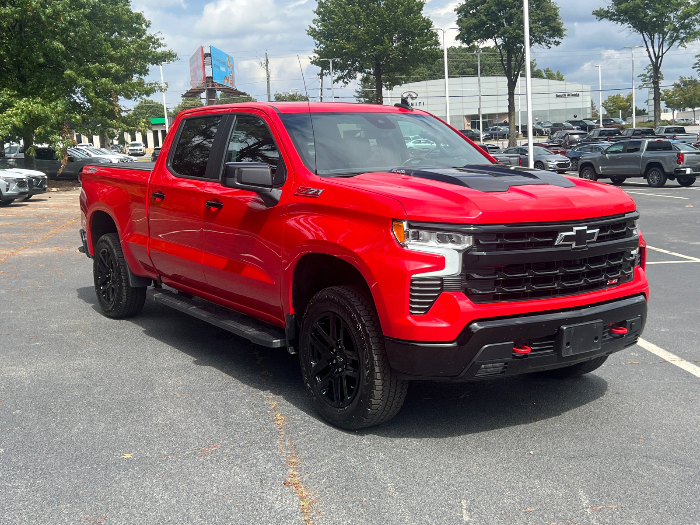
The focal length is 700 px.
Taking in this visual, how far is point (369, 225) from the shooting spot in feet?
12.5

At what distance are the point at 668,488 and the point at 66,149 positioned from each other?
32.4 meters

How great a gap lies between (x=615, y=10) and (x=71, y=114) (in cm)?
4053

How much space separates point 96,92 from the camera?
104 ft

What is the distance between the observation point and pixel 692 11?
163 ft

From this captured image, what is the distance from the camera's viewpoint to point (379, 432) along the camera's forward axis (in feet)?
13.5

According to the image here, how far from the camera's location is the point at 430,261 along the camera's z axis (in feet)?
11.7

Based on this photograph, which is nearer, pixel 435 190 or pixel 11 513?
pixel 11 513

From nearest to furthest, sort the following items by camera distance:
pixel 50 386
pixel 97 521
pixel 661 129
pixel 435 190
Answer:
pixel 97 521
pixel 435 190
pixel 50 386
pixel 661 129

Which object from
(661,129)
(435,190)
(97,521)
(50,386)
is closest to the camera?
(97,521)

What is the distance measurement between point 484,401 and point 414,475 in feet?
3.94

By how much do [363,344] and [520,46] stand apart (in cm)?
5503

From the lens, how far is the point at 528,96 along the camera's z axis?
27391 mm

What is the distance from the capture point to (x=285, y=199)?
4.48 meters

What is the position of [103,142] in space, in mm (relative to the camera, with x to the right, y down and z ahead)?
(-19096, -9285, 54281)

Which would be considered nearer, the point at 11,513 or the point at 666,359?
the point at 11,513

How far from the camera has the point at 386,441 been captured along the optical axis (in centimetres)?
399

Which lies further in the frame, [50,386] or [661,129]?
[661,129]

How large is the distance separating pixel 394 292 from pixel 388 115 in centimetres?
217

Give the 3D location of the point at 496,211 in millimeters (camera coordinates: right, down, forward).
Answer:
(752, -260, 3596)

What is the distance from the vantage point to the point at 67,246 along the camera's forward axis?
13266 mm

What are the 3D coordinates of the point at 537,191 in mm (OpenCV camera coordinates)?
(1054, -399, 3924)

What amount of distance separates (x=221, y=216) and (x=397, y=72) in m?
59.8
